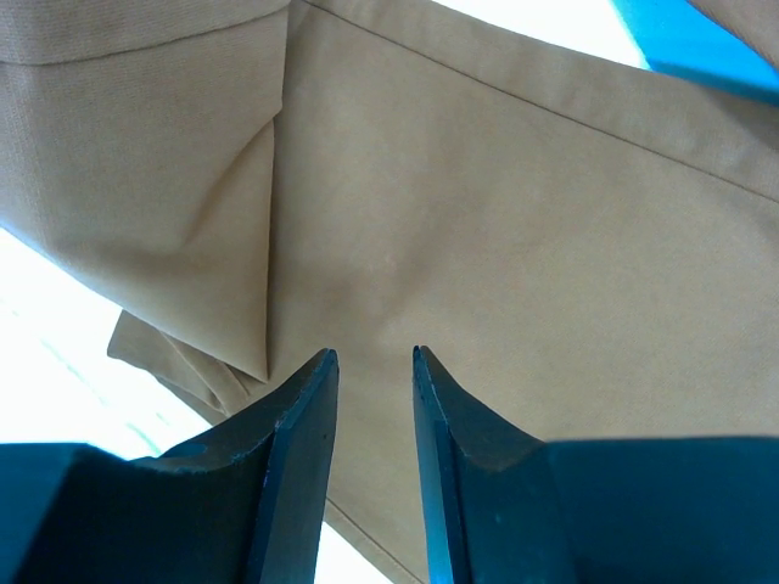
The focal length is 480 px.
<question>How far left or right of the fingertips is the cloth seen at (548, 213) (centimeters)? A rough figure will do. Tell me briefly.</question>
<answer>For the cloth seen at (548, 213): 7 centimeters to the right.</answer>
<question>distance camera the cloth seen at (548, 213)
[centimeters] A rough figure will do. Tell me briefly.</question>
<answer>Estimated at 20 centimeters.</answer>
